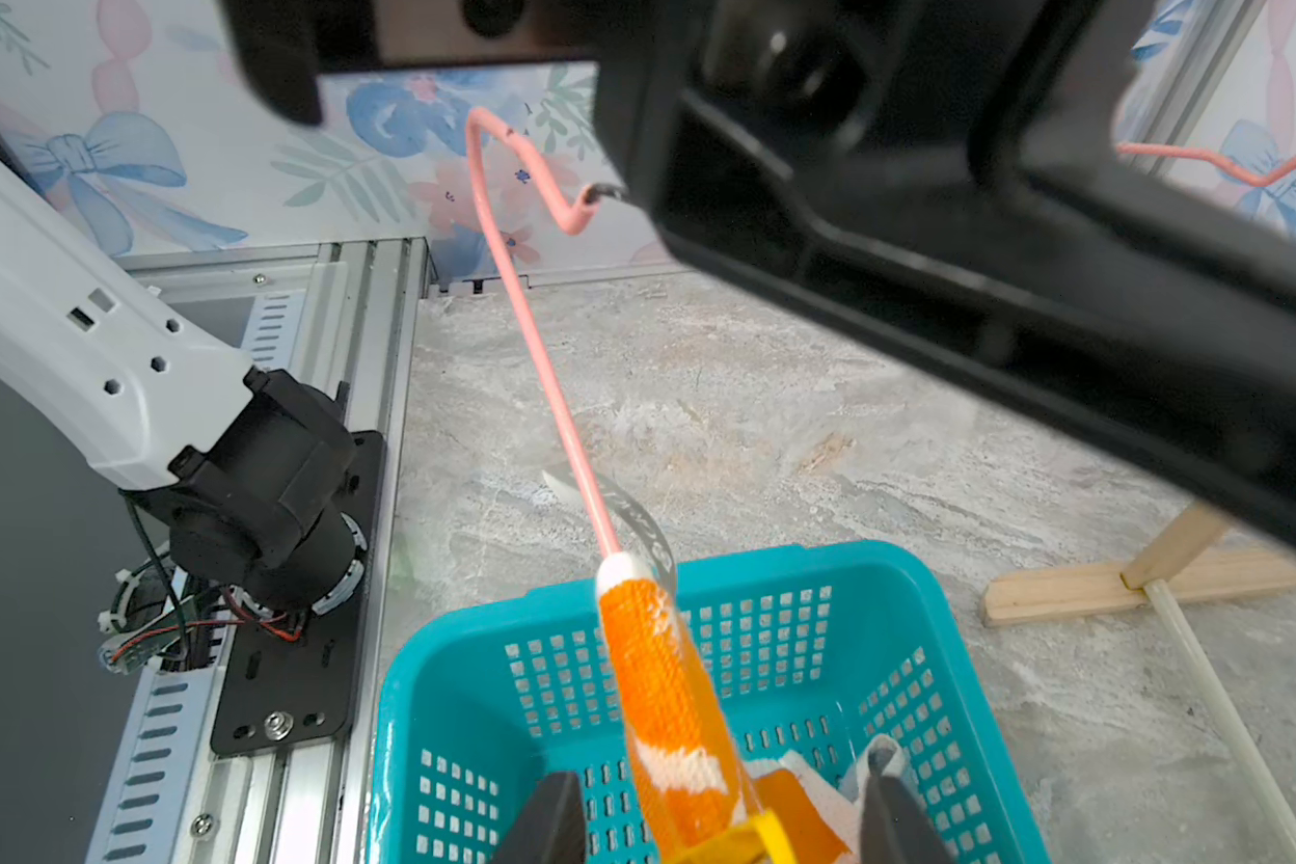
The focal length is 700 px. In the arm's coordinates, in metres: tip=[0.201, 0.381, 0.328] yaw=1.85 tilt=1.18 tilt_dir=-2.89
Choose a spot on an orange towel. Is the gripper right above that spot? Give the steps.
Orange towel: at (660, 685)
Where the gripper would land: (733, 844)
Offset right in the image ≈ -0.014 m
Offset up in the image ≈ 0.025 m
Image right, in the arm's axes = (cos(yaw), sin(yaw)) = (cos(1.85), sin(1.85)) = (-0.276, 0.961)
Image up, in the arm's axes = (-sin(yaw), cos(yaw)) = (-0.961, -0.276)
Move = offset right × image right + offset up × image up = -0.014 × (-0.276, 0.961) + 0.025 × (-0.961, -0.276) = (-0.020, -0.020) m
Goal = tip + move = (0.201, 0.381) + (-0.020, -0.020) = (0.181, 0.361) m
Distance to move = √((-0.020)² + (-0.020)²) = 0.028 m
Lined up (within 0.02 m)? 0.028 ≥ 0.02, so no
